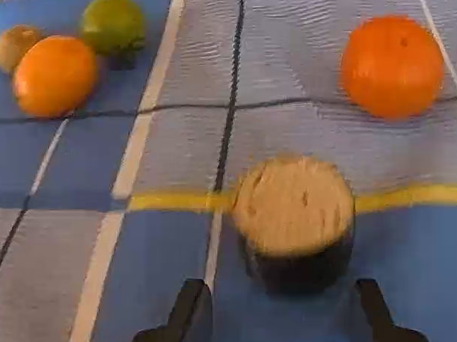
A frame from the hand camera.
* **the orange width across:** 0.039 m.
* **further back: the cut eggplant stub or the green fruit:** The green fruit.
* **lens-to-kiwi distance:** 0.204 m.
